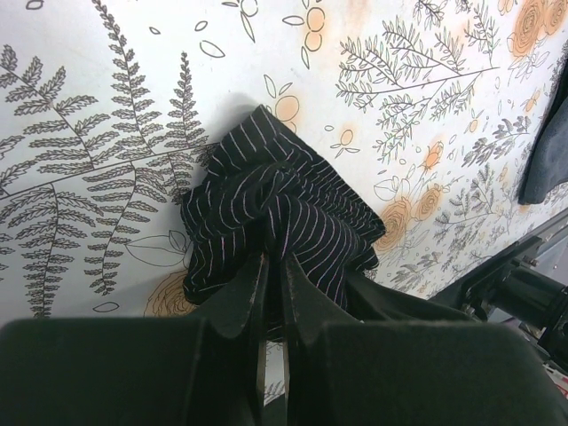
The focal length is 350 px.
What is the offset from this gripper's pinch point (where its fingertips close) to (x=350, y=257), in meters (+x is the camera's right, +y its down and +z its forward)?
(0.035, 0.001, 0.013)

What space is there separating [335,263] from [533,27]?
0.780 feet

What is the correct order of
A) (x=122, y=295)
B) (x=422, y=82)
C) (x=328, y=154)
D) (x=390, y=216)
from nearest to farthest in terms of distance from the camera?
(x=122, y=295) < (x=328, y=154) < (x=422, y=82) < (x=390, y=216)

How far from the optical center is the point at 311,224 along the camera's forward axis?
0.145 metres

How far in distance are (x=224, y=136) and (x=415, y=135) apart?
0.132 m

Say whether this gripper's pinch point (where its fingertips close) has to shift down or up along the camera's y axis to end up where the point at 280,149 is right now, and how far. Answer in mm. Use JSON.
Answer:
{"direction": "up", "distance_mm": 46}

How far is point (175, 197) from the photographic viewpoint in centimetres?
13.6

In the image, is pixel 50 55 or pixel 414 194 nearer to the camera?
pixel 50 55

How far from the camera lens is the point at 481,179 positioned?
29.7 cm

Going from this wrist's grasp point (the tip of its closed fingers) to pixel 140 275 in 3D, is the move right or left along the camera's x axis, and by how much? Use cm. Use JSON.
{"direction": "left", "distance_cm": 5.4}

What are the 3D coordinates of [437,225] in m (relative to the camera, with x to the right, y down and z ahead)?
(0.131, 0.008, 0.282)

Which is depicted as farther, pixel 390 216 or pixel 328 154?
pixel 390 216

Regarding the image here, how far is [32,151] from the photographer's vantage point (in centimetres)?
10.2

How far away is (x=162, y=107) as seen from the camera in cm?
11.9

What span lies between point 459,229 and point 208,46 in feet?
0.910

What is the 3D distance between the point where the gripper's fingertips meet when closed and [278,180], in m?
0.034

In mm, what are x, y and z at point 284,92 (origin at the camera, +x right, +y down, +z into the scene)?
(3, -52, 146)

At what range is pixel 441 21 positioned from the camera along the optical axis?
0.186m

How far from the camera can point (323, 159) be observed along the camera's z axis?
0.166 meters

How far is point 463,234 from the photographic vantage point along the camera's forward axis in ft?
1.056

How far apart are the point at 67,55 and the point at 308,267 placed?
0.111 m

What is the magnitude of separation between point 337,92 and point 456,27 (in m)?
0.094

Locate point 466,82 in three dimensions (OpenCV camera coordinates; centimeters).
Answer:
(12.3, -8.6, 22.3)

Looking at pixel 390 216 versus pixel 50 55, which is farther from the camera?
pixel 390 216

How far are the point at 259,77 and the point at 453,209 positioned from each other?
222mm

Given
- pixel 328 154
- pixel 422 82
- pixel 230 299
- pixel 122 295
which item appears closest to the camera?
pixel 230 299

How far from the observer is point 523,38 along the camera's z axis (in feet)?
0.795
